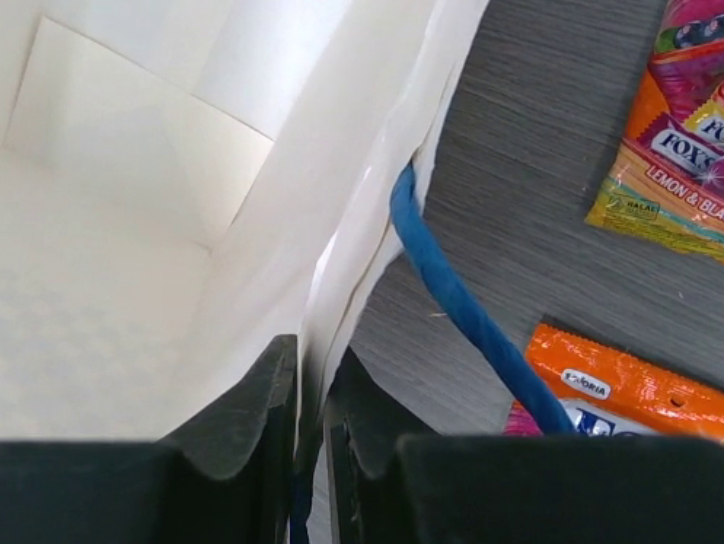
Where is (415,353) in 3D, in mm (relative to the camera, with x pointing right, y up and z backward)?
(31, -48, -339)

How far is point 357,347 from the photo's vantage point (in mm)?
351

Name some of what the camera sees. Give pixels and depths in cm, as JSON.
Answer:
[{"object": "orange-and-purple packet", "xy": [718, 111], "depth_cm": 26.1}, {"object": "orange packet", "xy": [646, 403], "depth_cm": 28.5}]

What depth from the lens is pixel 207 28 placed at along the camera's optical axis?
1.049 feet

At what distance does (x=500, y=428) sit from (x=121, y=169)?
0.878ft

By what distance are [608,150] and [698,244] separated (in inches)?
2.45

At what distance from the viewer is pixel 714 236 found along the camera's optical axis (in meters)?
0.267

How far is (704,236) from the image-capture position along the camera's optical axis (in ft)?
0.882

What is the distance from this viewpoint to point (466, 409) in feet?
1.079

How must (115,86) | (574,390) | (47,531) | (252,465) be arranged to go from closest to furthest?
(47,531), (252,465), (574,390), (115,86)

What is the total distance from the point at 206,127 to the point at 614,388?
265mm

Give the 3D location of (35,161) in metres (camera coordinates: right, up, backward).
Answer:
(-0.195, 0.066, -0.326)

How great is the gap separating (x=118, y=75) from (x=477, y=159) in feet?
0.690

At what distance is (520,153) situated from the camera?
31.3 centimetres

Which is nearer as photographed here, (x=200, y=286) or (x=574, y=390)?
(x=574, y=390)

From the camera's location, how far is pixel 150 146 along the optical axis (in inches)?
13.23

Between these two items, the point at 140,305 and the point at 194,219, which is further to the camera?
the point at 194,219

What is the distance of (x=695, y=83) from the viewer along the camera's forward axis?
26.4 centimetres
